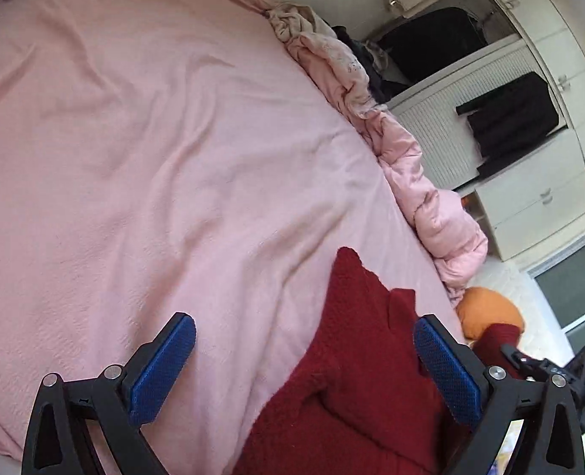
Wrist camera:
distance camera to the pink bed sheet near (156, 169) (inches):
6.7
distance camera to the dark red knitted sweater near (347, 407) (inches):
7.6
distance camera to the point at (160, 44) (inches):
8.9
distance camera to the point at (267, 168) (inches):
11.6
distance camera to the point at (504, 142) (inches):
46.7
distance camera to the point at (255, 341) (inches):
6.6
